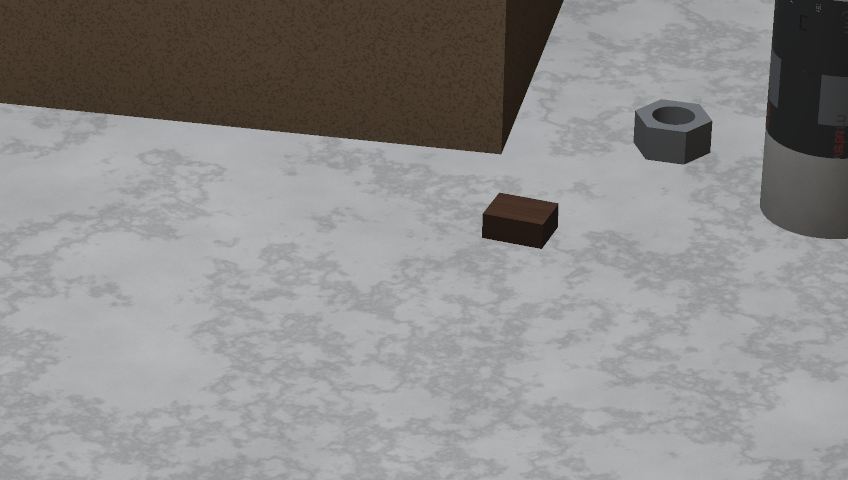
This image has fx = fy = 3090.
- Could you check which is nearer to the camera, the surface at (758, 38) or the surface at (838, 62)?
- the surface at (838, 62)
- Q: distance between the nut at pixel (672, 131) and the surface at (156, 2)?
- 0.25 m
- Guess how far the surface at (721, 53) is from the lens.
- 1.56 m
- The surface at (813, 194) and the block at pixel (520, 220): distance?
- 0.13 m
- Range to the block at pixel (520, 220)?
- 1.36 m
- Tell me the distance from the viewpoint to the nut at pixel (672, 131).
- 1.44 m
